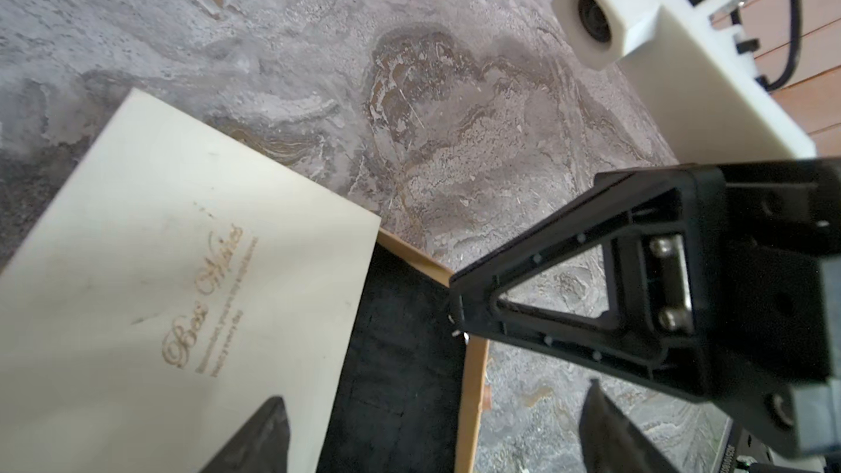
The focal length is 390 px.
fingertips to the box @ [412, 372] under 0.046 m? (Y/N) N
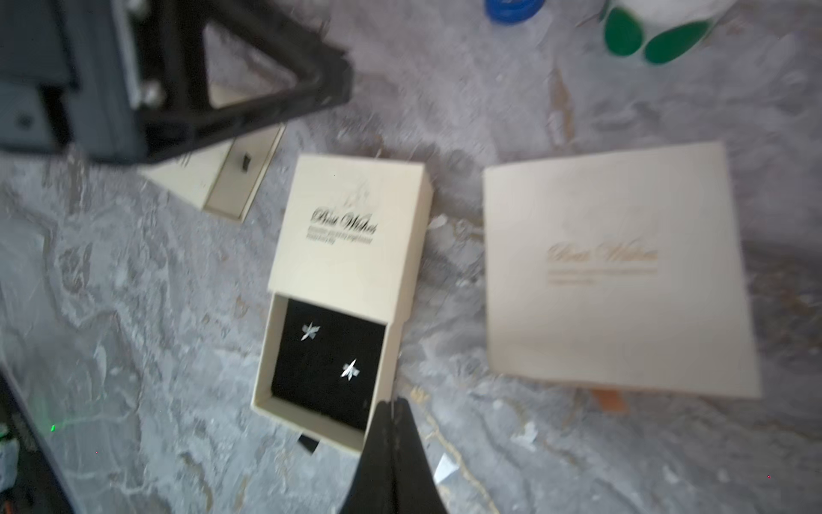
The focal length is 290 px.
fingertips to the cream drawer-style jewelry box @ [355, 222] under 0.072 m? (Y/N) N
